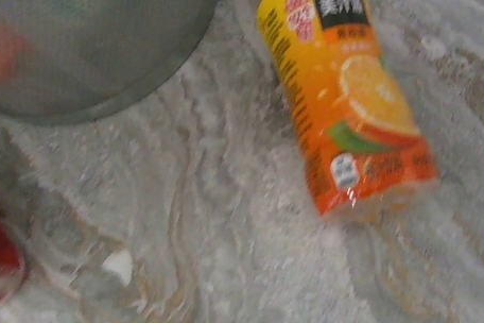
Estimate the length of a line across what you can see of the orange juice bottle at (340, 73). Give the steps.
Real size: about 5.0 cm
Endpoints: (286, 93), (382, 58)
Size in pixels = sqrt((382 - 286)^2 + (93 - 58)^2) = 102 px
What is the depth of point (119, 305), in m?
0.245
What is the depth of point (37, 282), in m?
0.255
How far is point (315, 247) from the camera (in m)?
0.238
